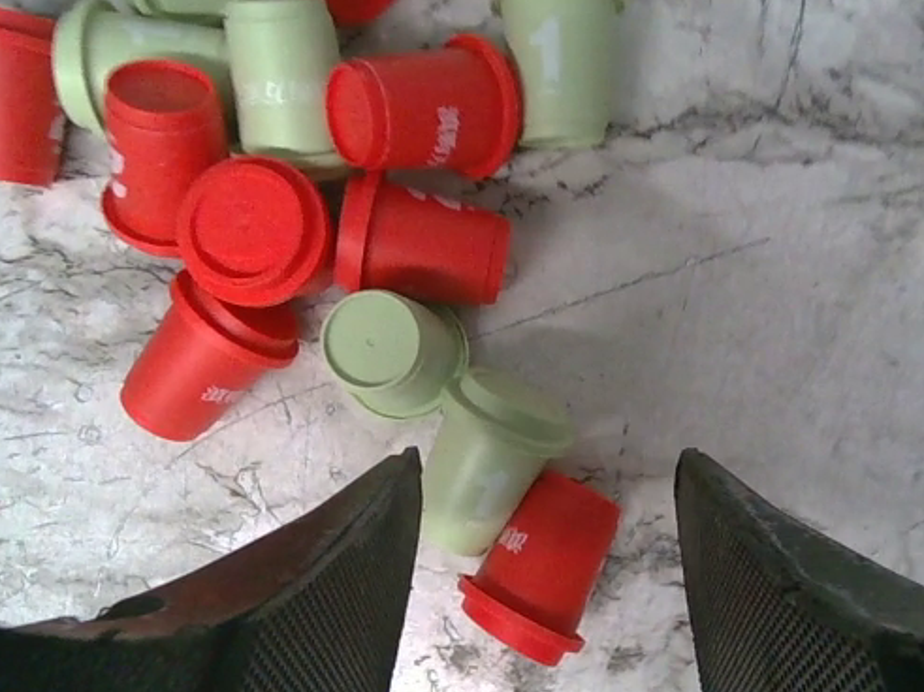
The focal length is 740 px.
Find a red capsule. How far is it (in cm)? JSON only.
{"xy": [541, 563], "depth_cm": 18.7}
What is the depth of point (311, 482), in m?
0.217
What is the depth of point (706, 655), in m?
0.119
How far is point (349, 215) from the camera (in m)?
0.181
